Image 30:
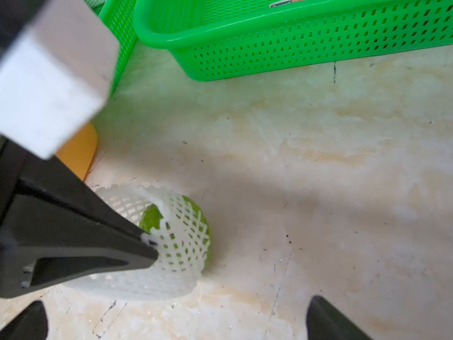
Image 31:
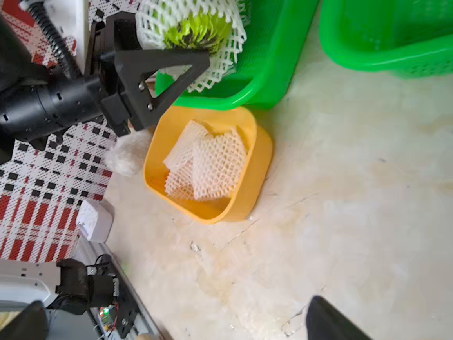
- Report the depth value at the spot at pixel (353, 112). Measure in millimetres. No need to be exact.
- 355mm
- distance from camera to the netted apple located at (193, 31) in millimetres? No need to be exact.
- 215mm
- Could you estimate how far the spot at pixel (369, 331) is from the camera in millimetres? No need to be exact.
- 291mm
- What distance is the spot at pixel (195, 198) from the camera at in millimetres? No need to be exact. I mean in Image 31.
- 428mm
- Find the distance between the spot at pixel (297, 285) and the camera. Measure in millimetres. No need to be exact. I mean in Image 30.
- 238mm
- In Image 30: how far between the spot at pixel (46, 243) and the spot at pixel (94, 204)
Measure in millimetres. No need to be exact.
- 30mm
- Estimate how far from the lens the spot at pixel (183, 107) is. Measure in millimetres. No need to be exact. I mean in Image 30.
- 343mm
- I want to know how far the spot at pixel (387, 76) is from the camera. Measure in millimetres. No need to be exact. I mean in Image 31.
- 344mm
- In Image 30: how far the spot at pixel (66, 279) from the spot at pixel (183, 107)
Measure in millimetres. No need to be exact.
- 254mm
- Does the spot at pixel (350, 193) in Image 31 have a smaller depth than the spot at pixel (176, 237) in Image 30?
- no
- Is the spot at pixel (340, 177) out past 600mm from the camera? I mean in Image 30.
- no
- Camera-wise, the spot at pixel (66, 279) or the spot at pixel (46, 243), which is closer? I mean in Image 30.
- the spot at pixel (46, 243)
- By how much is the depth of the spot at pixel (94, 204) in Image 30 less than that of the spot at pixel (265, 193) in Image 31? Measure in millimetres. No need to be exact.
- 280mm
